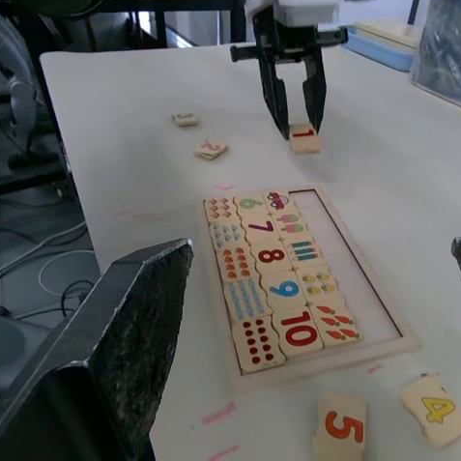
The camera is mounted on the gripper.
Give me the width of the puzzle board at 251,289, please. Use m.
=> 0.130
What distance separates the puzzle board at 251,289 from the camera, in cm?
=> 27.8
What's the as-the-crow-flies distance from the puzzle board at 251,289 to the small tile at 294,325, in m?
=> 0.043
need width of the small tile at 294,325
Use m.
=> 0.025
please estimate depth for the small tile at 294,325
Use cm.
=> 25.7
